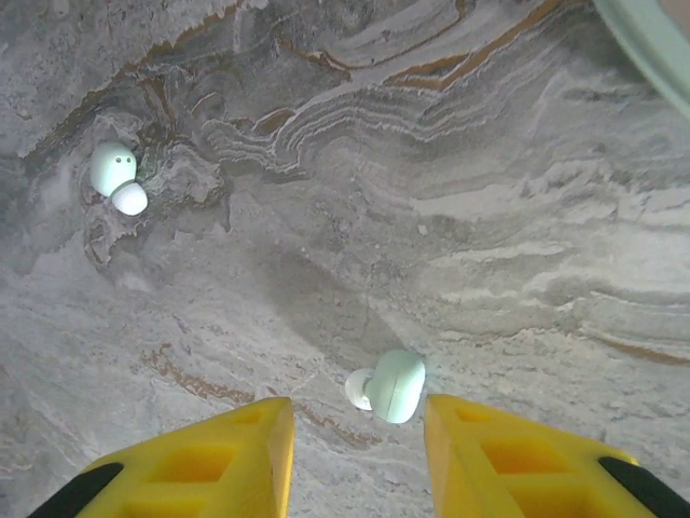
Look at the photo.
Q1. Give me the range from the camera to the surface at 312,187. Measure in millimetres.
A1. 128 mm or so.

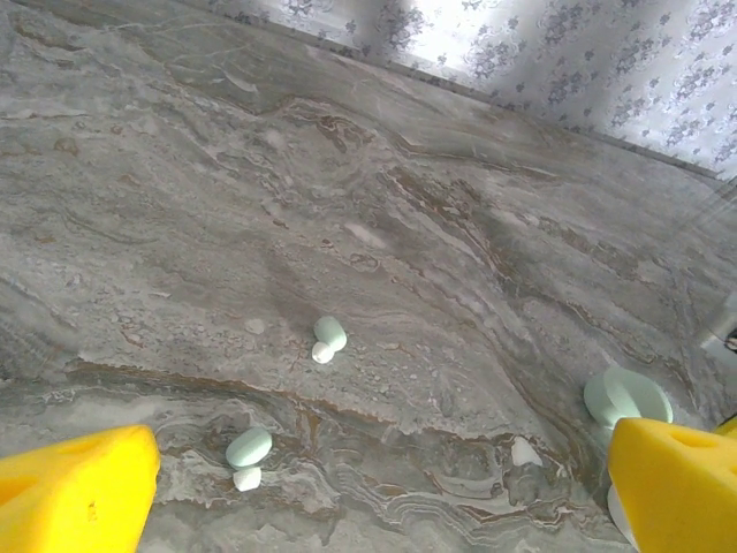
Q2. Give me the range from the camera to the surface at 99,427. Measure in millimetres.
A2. 200 mm or so.

